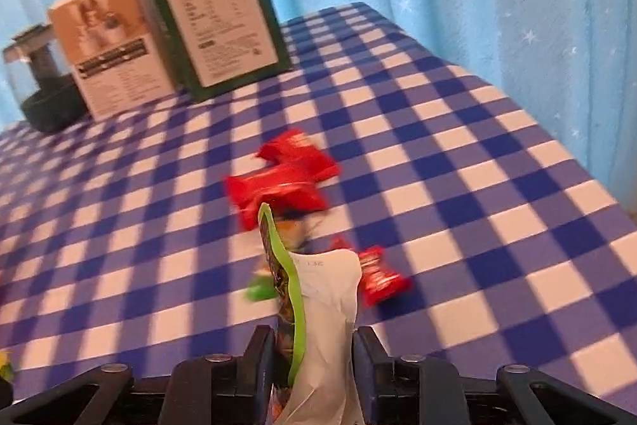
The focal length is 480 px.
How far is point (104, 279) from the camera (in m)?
0.34
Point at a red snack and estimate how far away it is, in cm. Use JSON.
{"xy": [291, 147], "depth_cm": 36.2}
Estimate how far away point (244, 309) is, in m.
0.28
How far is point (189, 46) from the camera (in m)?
0.51
